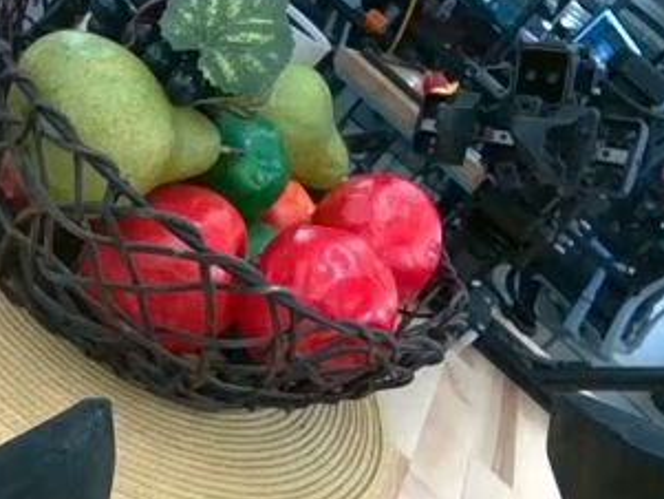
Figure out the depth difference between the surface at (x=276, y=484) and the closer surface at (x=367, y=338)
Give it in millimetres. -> The surface at (x=276, y=484) is farther by 68 mm.
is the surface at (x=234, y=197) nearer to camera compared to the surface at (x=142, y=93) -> No
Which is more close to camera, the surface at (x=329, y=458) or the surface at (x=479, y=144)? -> Closer: the surface at (x=329, y=458)
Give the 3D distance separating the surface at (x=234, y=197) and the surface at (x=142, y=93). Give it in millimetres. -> Close to 94 mm.
